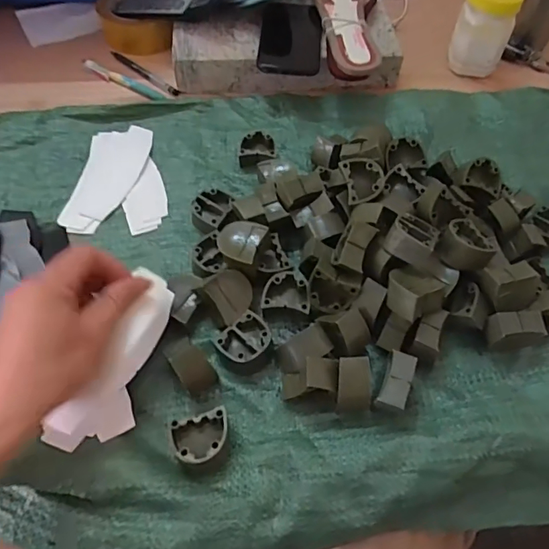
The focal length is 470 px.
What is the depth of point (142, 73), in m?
0.63
